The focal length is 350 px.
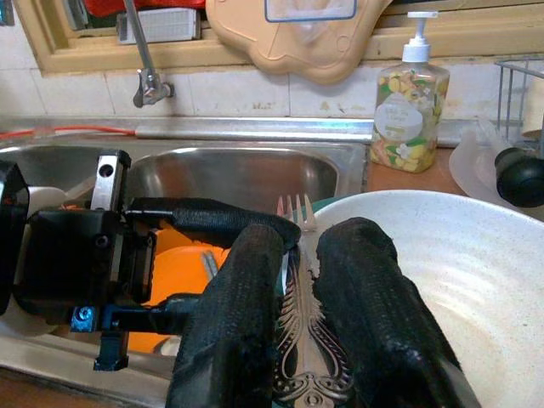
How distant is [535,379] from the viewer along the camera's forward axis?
164 mm

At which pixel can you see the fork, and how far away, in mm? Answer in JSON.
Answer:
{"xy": [307, 224], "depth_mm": 197}

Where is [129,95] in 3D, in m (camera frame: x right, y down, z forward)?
(-0.283, -0.208, 0.676)

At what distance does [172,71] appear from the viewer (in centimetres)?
62.8

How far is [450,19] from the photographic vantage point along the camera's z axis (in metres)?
0.493

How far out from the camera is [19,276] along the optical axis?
0.143 metres

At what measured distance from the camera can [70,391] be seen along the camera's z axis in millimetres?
210

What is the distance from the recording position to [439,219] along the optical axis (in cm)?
22.1

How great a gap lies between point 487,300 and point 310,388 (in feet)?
0.572

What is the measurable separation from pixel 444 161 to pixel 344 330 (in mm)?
441

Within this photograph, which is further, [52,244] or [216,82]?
[216,82]

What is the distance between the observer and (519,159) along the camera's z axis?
306 mm

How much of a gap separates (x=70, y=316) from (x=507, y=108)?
55.4 centimetres

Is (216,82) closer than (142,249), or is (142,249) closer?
(142,249)

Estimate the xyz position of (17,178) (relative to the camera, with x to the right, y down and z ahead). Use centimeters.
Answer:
(-10.5, -0.9, 14.1)

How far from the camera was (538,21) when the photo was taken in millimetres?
444

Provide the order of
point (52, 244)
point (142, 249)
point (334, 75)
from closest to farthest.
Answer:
point (52, 244), point (142, 249), point (334, 75)

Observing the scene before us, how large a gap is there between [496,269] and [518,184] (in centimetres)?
13.5
